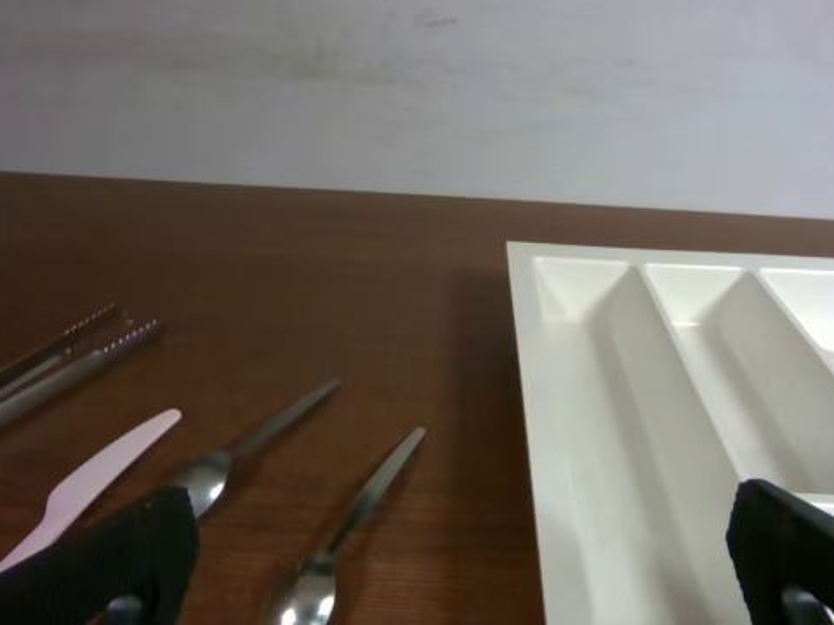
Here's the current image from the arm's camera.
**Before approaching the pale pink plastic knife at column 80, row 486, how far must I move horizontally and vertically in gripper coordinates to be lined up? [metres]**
left by 0.191 / down by 0.126

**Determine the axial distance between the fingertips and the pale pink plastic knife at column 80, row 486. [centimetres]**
13.8

